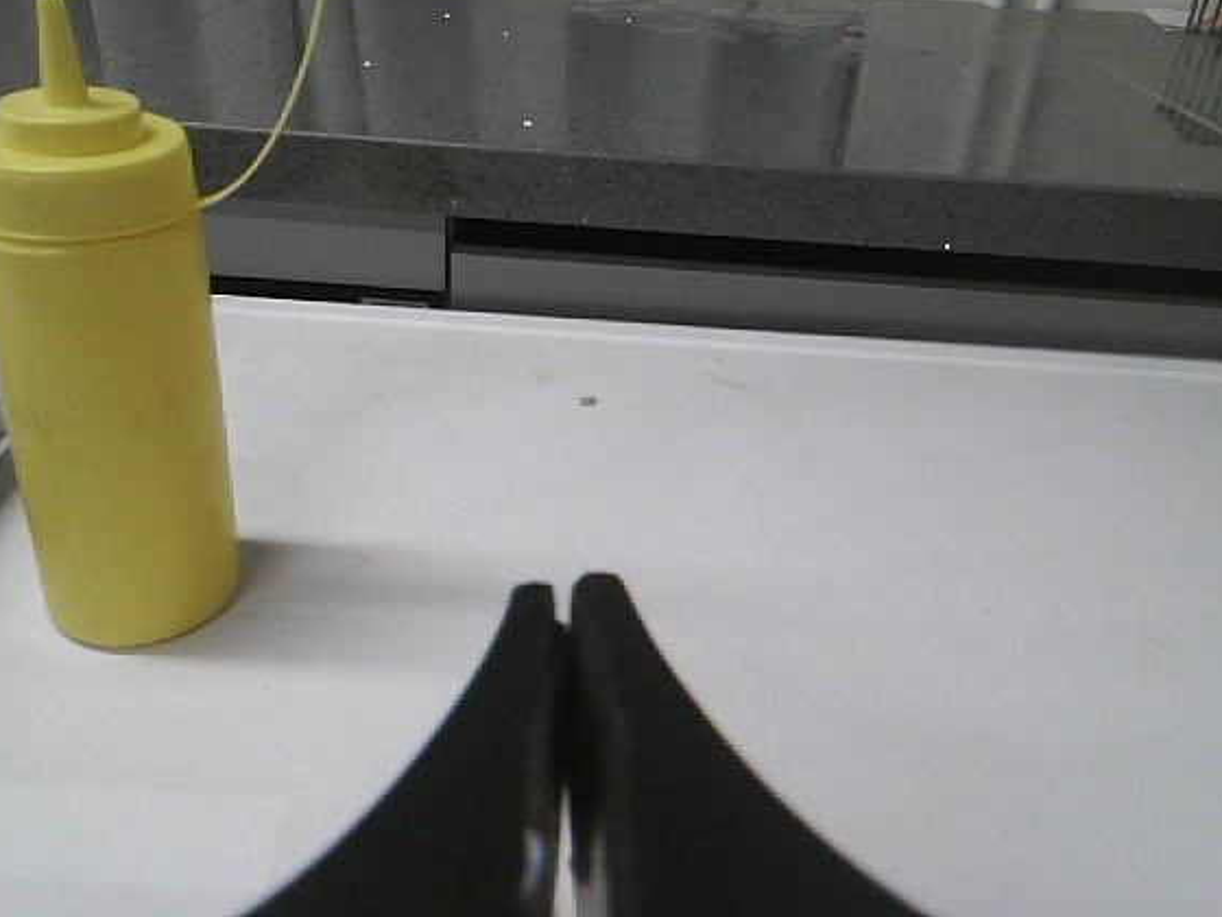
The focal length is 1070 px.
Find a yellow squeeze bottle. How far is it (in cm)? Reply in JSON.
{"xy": [75, 180], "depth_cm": 28.1}
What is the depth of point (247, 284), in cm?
60.5
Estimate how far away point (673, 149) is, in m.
0.561
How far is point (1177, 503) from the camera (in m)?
0.462
